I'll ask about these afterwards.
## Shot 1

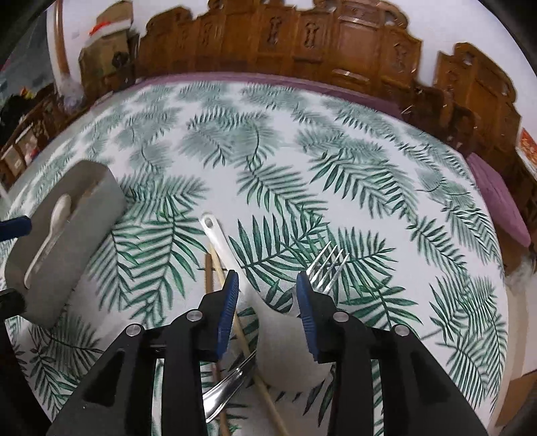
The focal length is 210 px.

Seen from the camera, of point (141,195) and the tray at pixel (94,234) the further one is point (141,195).
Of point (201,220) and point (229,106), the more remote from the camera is point (229,106).
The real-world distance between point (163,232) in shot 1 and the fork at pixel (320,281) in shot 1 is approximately 6.2 inches.
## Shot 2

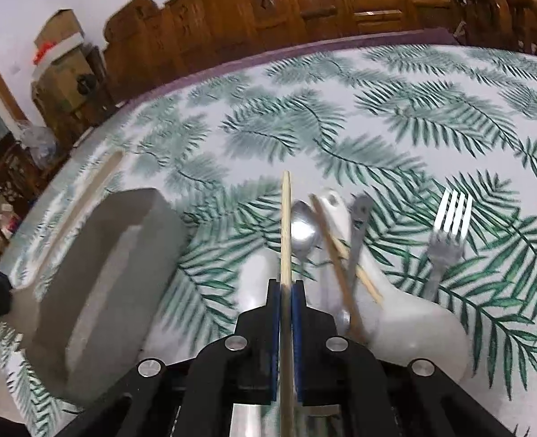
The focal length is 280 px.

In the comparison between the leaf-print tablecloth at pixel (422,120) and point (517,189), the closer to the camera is point (517,189).
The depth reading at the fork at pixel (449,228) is 6.7 inches.
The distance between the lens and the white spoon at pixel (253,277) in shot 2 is 7.6 inches.
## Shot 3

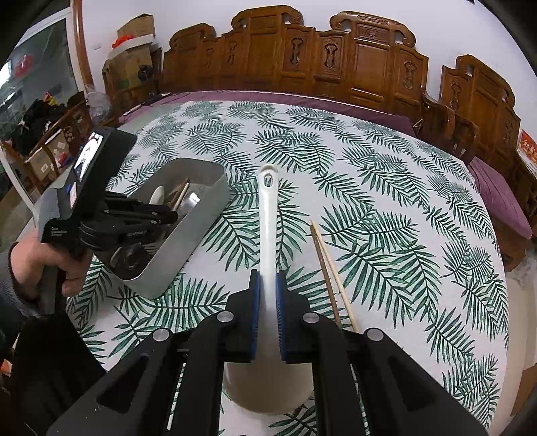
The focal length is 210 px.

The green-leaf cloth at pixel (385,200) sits 12.1 inches from the camera.
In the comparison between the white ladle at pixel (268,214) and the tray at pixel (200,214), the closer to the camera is the white ladle.
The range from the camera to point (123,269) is 9.5 inches.
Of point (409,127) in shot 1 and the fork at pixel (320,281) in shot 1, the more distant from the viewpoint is point (409,127) in shot 1.
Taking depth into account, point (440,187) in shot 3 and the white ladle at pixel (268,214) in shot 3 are 17.2 inches apart.
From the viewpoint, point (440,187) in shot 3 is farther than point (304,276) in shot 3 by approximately 4.0 inches.
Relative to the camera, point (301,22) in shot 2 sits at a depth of 38.7 inches.
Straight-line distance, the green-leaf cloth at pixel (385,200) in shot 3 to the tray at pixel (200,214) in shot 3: 11.5 inches.
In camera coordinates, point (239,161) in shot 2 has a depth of 12.7 inches.
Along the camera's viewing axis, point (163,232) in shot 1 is 7.5 inches out.
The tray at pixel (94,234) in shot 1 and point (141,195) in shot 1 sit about 3.2 inches from each other.
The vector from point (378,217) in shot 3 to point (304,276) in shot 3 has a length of 6.2 inches.
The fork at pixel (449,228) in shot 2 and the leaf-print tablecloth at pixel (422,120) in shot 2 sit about 6.0 inches from each other.
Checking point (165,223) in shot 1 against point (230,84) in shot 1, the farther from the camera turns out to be point (230,84) in shot 1.
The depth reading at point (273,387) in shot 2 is 2.6 inches.
